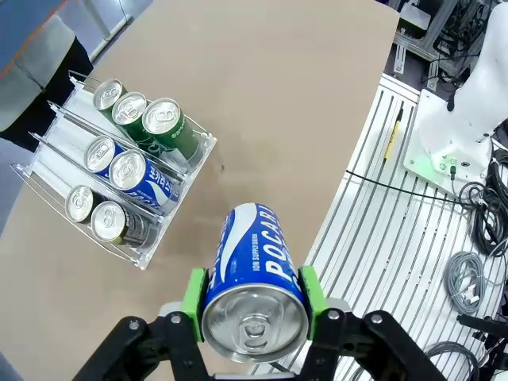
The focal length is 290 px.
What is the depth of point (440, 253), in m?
0.541
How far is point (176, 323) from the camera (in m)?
0.100
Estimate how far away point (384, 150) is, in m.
0.606
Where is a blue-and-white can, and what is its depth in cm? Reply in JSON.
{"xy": [132, 175], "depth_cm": 32.4}
